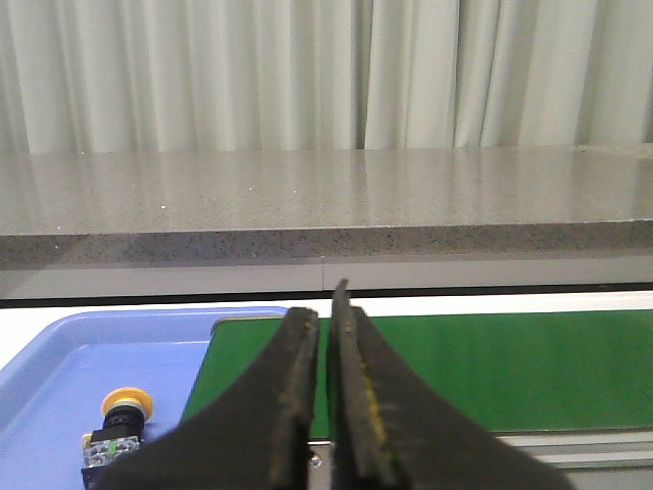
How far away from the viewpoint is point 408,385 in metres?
0.080

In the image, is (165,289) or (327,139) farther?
(327,139)

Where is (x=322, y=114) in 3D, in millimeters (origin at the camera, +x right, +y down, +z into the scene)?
(-10, -238, 1111)

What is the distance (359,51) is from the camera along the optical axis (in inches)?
42.42

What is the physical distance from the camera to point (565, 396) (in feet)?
1.093

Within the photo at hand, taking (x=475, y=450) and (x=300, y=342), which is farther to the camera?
(x=300, y=342)

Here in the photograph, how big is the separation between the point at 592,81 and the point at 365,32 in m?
0.500

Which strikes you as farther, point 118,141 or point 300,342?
point 118,141

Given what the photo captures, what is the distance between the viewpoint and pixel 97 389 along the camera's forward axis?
0.462 metres

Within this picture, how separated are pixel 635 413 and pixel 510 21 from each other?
0.933 m

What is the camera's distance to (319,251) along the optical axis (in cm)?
61.5

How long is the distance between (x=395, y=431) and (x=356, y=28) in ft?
3.581

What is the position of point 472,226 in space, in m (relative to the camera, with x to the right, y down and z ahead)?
(0.175, 0.005, 0.601)

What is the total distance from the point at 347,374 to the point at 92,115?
1180 millimetres

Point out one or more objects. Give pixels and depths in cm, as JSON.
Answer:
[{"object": "blue tray", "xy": [61, 352], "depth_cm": 50.9}, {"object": "green conveyor belt", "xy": [491, 362], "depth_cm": 37.4}]

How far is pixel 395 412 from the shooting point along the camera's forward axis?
0.235 feet

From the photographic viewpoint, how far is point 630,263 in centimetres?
62.4

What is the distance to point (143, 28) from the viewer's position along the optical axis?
1.047 meters
